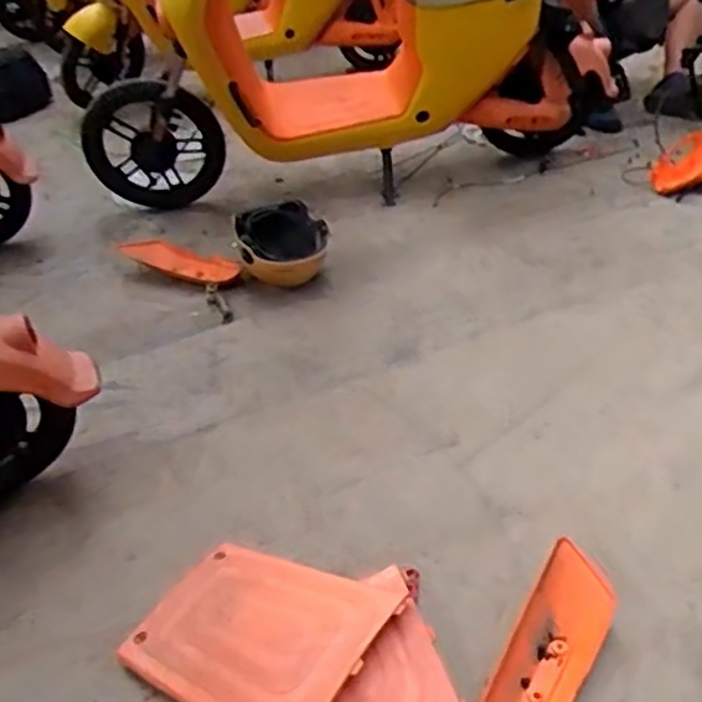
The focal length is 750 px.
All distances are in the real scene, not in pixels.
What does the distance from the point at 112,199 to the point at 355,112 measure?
0.810m

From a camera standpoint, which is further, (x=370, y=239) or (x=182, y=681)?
(x=370, y=239)

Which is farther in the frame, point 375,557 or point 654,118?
point 654,118

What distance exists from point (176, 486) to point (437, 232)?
1059 millimetres

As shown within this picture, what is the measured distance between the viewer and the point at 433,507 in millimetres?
1249

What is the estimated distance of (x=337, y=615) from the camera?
3.380ft

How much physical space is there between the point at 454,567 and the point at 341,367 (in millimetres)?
565

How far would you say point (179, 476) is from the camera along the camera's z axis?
1.327m

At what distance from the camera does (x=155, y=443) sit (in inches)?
57.73

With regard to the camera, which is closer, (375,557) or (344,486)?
(375,557)

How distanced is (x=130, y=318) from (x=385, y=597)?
1019mm

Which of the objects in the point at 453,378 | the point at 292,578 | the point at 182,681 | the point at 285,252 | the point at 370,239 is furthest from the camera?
the point at 370,239

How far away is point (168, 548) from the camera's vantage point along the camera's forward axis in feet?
4.097

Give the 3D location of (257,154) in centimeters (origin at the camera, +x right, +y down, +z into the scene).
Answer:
(-28.8, -60.5, 231.6)

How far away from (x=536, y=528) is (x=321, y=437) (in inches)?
16.43

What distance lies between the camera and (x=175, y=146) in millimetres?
2202

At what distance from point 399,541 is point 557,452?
0.349m

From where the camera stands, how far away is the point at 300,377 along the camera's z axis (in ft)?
5.161

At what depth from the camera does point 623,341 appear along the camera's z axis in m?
1.591

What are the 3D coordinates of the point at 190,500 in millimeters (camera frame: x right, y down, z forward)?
(-277, 258, 1301)

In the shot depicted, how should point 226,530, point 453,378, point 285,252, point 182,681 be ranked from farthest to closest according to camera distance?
point 285,252
point 453,378
point 226,530
point 182,681

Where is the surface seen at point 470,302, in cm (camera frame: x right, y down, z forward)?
(28.3, -11.6, 175.8)

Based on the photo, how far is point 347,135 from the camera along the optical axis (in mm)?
2230
